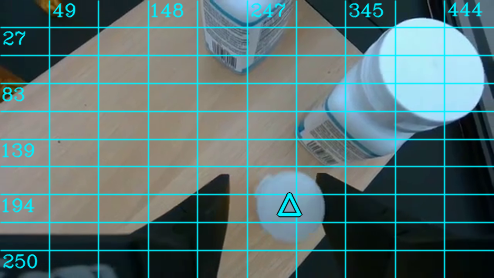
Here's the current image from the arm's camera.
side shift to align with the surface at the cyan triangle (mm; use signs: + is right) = 4
